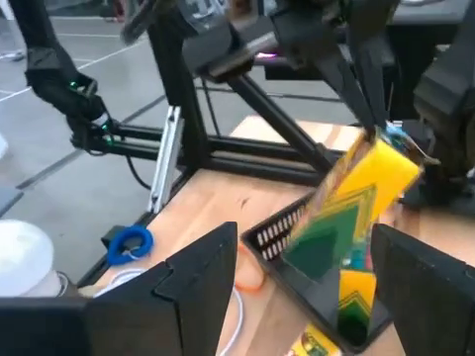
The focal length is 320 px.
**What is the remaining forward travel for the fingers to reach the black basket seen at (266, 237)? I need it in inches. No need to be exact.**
About 8 inches.

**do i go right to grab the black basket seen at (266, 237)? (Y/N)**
N.

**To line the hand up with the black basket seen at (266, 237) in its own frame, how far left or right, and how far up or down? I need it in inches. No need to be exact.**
1 inch to the left / 5 inches down.

